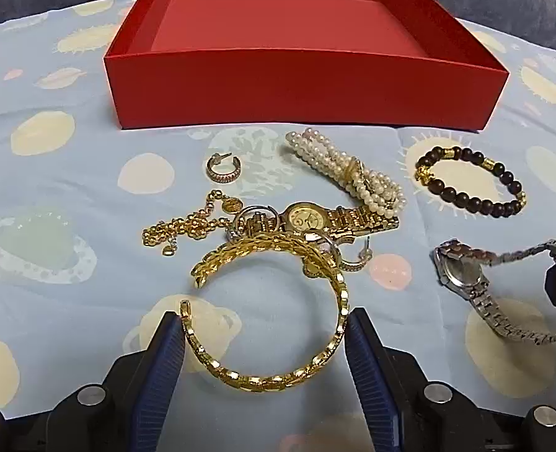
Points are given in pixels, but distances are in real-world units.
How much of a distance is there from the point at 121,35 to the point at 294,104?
0.113 meters

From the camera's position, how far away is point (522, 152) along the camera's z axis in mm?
235

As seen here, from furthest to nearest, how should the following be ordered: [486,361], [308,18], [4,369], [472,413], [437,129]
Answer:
1. [308,18]
2. [437,129]
3. [486,361]
4. [4,369]
5. [472,413]

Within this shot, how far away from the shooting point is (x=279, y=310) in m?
0.152

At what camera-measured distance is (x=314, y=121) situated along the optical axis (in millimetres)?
224

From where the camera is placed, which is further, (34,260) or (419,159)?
(419,159)

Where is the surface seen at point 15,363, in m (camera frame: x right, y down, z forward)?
(-0.107, 0.056, 0.122)

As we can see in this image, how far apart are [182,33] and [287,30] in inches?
3.59

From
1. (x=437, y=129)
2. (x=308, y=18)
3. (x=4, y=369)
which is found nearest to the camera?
(x=4, y=369)

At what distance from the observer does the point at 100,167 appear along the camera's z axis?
19.0 centimetres

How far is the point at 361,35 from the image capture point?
31.0cm

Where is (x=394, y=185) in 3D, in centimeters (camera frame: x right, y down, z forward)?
(5.8, -2.0, 18.4)

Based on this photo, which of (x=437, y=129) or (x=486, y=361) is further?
(x=437, y=129)

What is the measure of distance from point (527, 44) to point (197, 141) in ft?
1.502

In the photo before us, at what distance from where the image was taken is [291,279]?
0.160 meters

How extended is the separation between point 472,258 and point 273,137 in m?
0.123

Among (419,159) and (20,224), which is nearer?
(20,224)

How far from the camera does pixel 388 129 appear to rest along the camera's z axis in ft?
0.750

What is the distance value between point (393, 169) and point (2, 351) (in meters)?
0.216

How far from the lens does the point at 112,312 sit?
0.143m

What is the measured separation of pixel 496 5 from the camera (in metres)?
0.721

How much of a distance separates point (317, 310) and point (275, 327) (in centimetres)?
1.9

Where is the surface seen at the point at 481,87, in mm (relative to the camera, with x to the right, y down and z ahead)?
(129, -87, 207)
